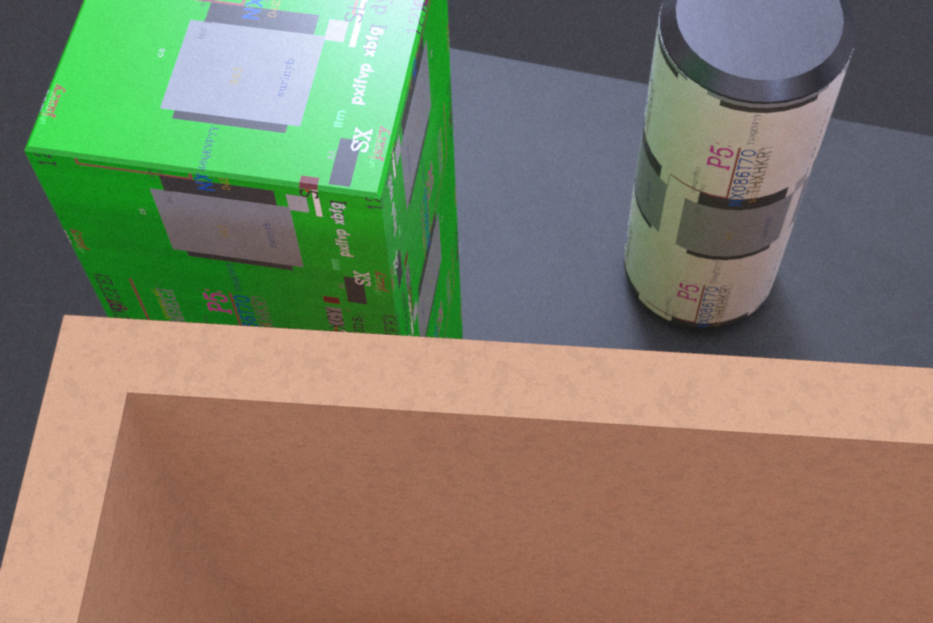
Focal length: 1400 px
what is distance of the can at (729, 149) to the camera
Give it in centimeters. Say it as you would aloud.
Thirty-nine centimetres.
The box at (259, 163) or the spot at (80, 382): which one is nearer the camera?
The spot at (80, 382).
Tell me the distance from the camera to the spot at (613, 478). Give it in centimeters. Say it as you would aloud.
Twenty-five centimetres.
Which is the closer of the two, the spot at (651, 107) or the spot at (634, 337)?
The spot at (651, 107).
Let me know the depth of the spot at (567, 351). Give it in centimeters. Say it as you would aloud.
Twenty-three centimetres.
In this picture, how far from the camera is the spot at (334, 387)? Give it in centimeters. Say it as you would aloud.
Twenty-three centimetres.
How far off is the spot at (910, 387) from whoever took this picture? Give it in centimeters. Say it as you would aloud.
Twenty-three centimetres.
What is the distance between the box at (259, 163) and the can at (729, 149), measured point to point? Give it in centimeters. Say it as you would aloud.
Seventeen centimetres.
